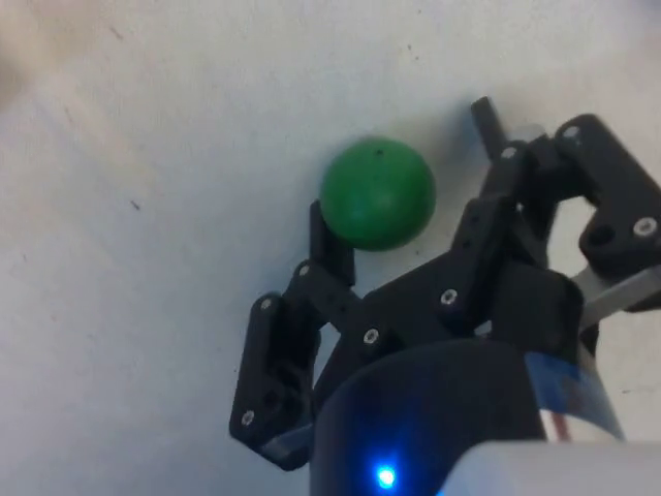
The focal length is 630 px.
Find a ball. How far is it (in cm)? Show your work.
Position in the image: (378, 193)
Opposite edges: (343, 241), (412, 149)
Size in pixels = √((412 − 343)² + (241 − 149)²) = 115 px
Real size ≈ 4.2 cm
Depth = focal length × real size / size in pixels = 630 × 4.2 / 115 = 23.0 cm
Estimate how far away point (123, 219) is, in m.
0.264
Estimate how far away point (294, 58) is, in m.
0.228
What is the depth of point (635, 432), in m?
0.382
